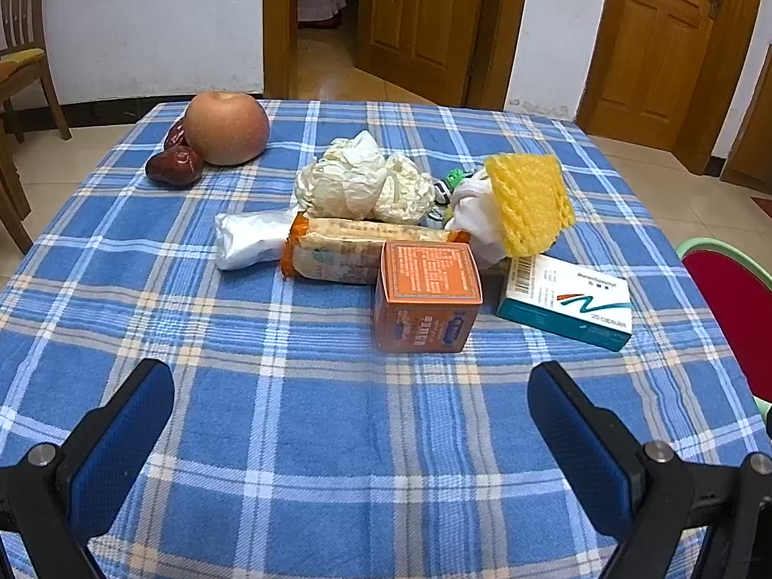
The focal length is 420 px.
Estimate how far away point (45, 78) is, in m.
1.331
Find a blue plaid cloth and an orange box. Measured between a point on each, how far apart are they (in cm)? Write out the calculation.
Blue plaid cloth: pixel (342, 507), depth ≈ 15.8 cm
Orange box: pixel (429, 284), depth ≈ 20.5 cm
Gap across the image ≈ 10.3 cm
Depth gap = 20.5 - 15.8 = 4.7 cm
Total distance = √(gap across the image² + depth gap²) = √(10.3² + 4.7²) = 11.3 cm
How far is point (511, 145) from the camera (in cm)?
42.6
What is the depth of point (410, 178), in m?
0.291
